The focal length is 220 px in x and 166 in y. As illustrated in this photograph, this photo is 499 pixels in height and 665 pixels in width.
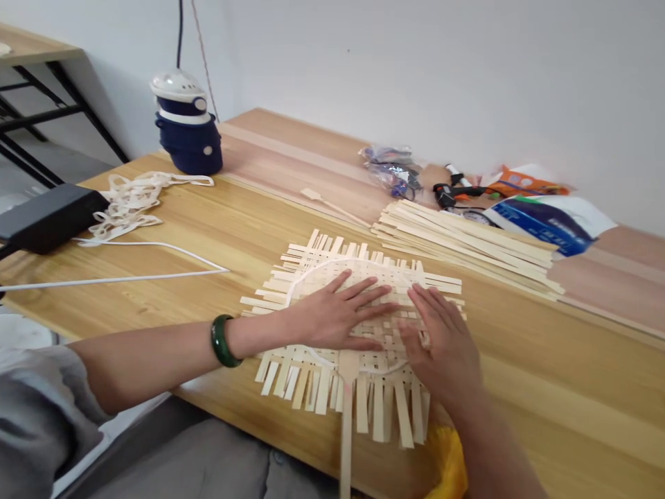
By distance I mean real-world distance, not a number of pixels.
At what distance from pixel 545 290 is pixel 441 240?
0.214 meters

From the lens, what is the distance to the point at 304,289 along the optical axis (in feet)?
1.053

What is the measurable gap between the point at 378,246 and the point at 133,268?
1.304 ft

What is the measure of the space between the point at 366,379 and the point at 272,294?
17.8cm

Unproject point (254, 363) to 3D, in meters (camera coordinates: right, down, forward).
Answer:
(-0.093, 0.180, 0.249)

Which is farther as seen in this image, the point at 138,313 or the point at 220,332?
the point at 138,313

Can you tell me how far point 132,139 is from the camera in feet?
3.247

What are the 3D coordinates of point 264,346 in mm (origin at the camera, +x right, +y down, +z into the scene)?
(-71, 135, 221)

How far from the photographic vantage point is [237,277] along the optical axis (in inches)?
12.28

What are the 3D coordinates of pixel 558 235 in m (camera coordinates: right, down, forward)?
(0.428, -0.035, 0.483)

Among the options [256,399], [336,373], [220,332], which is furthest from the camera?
[336,373]

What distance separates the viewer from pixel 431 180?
609 millimetres

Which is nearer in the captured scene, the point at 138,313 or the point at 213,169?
the point at 138,313

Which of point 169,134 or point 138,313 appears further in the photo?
point 169,134

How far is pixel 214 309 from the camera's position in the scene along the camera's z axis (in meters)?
0.278

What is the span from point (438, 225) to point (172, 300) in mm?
482

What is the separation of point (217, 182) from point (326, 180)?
23.7 cm

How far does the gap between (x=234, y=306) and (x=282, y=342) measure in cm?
10.2

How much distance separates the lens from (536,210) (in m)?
0.500

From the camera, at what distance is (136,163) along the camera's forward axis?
0.398 m

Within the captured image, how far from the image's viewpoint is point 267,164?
491 mm

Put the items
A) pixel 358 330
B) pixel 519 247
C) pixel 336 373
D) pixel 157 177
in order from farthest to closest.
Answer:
pixel 519 247
pixel 157 177
pixel 358 330
pixel 336 373

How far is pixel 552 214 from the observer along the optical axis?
1.619 feet
